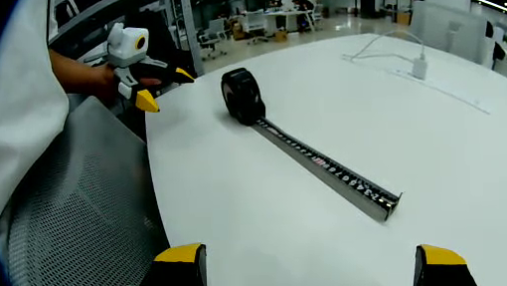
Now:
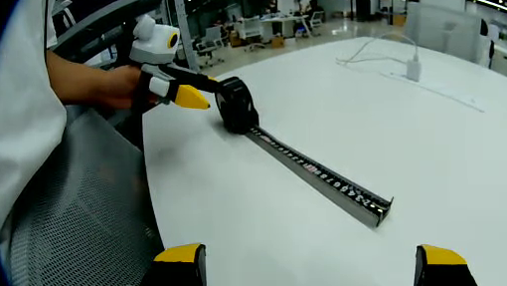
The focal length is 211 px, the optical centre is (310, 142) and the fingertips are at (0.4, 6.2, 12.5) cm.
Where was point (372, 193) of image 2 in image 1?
[380, 188]
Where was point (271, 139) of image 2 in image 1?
[279, 131]
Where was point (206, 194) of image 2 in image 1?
[209, 186]
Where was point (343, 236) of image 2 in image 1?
[351, 230]
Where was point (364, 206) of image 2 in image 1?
[373, 200]
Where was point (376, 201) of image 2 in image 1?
[385, 196]
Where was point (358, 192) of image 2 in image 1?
[366, 187]
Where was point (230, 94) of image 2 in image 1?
[237, 85]
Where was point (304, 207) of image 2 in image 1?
[312, 200]
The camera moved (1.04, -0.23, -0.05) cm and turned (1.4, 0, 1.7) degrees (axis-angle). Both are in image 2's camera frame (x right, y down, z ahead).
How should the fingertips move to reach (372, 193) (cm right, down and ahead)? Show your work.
In image 1: (380, 188)
Lens distortion: too large to triangulate
Depth by eye: about 20.0 cm
Right of the camera: about 6.2 cm
Down from the camera: about 5.1 cm
Offset = (right, down, depth) - fingertips = (6.2, 5.1, 20.0) - (0.4, 6.2, 12.5) = (5.8, -1.1, 7.5) cm
Between the fingers? no
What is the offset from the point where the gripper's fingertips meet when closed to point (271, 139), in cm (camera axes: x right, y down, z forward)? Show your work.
In image 1: (279, 131)
Lens distortion: small
Without the rotation = (279, 131) rotated by (-1.4, 0, -1.7) degrees = (279, 137)
Shift in x = 279 - 271 = 8 px, too small to triangulate
Depth by eye: about 30.4 cm
Right of the camera = (x - centre x) * depth / focal length = (271 - 310) * 30.4 / 211 = -5.6 cm
Down from the camera = (y - centre y) * depth / focal length = (139 - 142) * 30.4 / 211 = -0.4 cm
Offset = (right, down, depth) - fingertips = (-5.6, -0.4, 30.4) - (0.4, 6.2, 12.5) = (-6.0, -6.6, 17.9) cm
Between the fingers? no
